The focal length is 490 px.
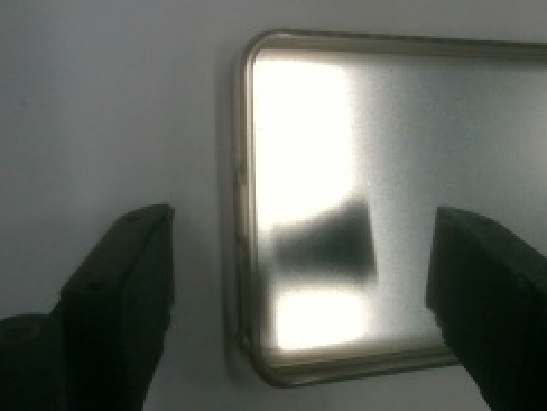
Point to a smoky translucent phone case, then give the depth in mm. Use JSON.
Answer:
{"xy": [456, 140], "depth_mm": 132}

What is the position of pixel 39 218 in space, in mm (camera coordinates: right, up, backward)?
(-51, -3, -104)

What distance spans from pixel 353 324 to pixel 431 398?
0.033 metres

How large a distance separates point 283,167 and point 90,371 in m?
0.068

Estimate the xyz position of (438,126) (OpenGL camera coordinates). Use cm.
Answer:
(4.3, 2.1, -13.0)

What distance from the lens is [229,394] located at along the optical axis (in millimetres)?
118

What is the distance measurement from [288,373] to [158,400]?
0.104 feet

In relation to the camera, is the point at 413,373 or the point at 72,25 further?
the point at 413,373

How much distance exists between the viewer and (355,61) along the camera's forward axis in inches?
4.82

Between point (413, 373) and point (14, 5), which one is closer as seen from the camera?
point (14, 5)

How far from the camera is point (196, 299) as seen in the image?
11.5 cm

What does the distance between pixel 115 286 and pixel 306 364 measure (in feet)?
0.237

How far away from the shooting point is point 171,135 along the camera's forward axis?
0.111m

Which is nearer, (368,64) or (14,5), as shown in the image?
(14,5)

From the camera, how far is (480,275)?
81 mm

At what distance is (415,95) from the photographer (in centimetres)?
12.8

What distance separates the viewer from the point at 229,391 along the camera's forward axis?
0.388 feet

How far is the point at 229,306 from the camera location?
0.117 meters
